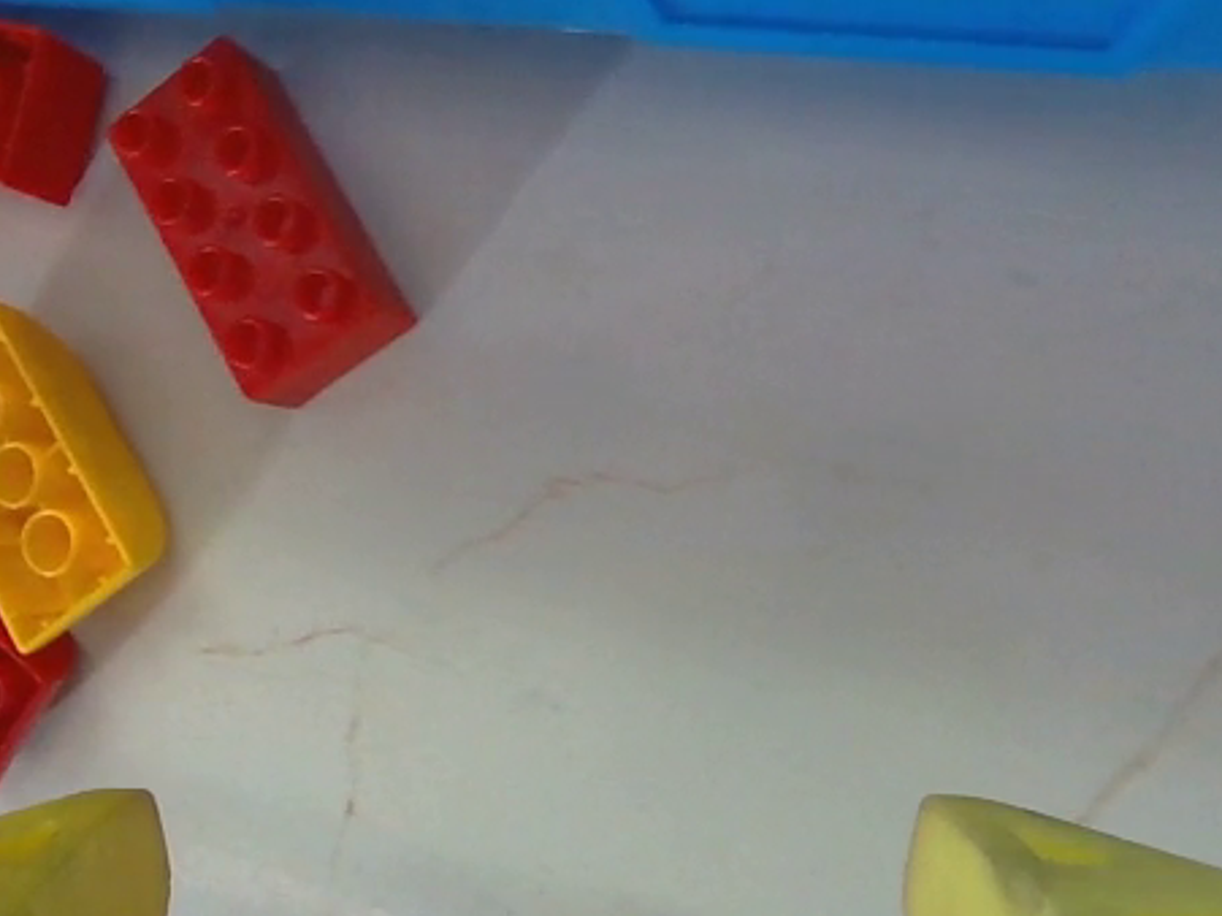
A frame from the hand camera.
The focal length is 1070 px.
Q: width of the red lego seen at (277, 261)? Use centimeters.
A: 3.3
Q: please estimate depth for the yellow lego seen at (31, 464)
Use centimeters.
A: 21.0
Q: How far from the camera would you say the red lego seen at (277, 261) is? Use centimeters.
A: 19.6
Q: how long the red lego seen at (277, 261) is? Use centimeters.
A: 6.5
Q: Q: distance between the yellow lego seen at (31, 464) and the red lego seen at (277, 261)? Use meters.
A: 0.066
